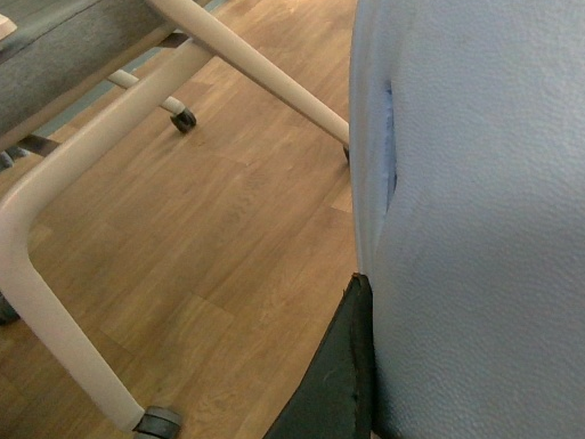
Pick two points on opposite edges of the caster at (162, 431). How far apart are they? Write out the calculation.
Actual size ≈ 5.6 cm
Edge pixels: (139, 423), (176, 437)
Size in pixels = √((176 - 139)² + (437 - 423)²) = 40 px
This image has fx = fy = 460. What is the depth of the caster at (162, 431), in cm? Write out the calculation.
Depth = focal length · actual size / size in pixels = 460 · 5.6 / 40 = 64.4 cm
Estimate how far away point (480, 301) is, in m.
0.06
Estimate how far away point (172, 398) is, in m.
0.66
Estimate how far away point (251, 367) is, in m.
0.66
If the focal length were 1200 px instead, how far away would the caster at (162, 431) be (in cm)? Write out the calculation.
Depth = focal length · actual size / size in pixels = 1200 · 5.6 / 40 = 168.0 cm
